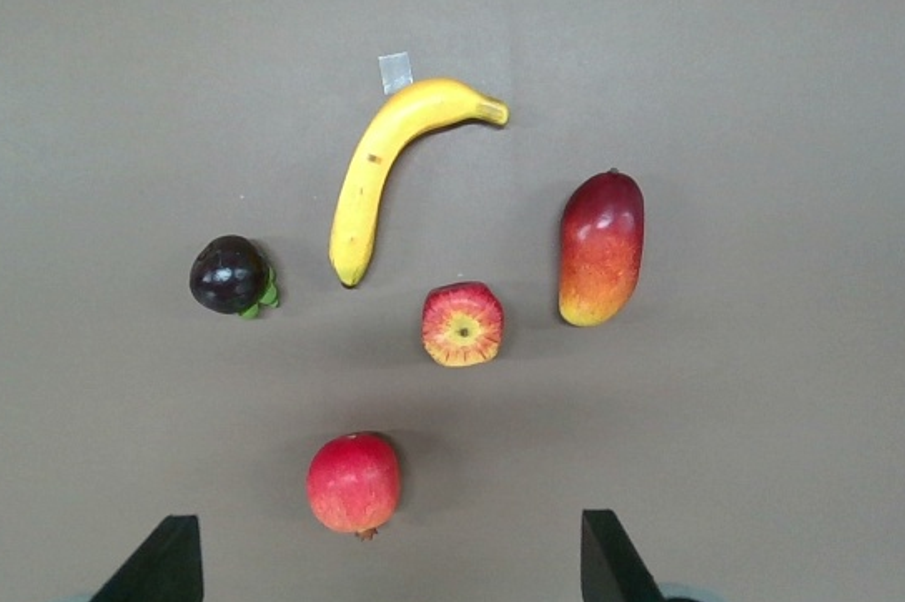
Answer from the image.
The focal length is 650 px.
fingers to the pomegranate @ (355, 474) how far
Answer:
Around 36.1 cm
Which way to the small white tag @ (395, 69) from the tool tip, left or right?
Answer:
Left
Work out how much the end effector should move sideways and vertically to point at the banana.
Answer:
Right by 0.4 cm; up by 16.7 cm
Along the approach direction, how far is the banana past the fingertips?
Answer:
Around 33.9 cm
